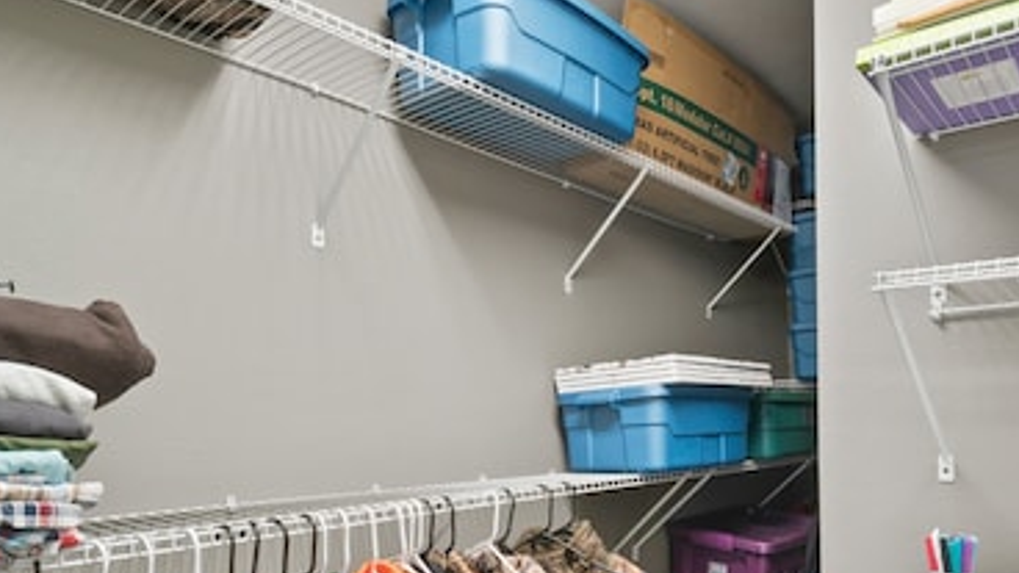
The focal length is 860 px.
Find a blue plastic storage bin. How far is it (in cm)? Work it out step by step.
Pixel: (516, 42)
Edge pixels: (389, 1), (638, 84)
Span in pixels = sqrt((638 - 389)**2 + (84 - 1)**2) = 262 px
True span ~ 42.4 cm
Depth = focal length * true span / span in pixels = 860 * 42.4 / 262 = 139.2 cm
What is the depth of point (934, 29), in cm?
101.5
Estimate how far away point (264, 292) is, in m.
1.311
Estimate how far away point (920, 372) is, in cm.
124.4
